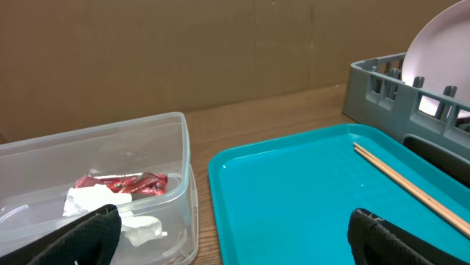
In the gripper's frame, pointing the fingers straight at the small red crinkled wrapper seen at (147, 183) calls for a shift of 5in to the left and 5in down.
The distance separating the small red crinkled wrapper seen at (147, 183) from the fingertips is 10in.
